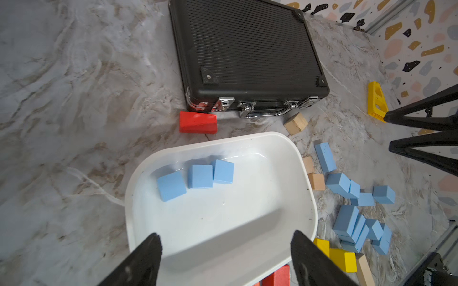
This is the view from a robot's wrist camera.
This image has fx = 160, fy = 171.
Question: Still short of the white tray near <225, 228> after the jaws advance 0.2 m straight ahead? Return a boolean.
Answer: false

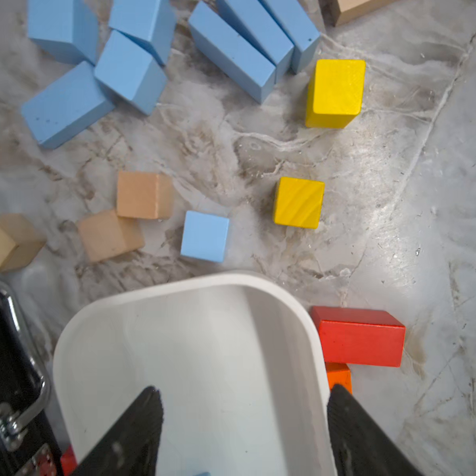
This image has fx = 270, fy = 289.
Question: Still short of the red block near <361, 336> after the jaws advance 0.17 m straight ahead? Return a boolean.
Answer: false

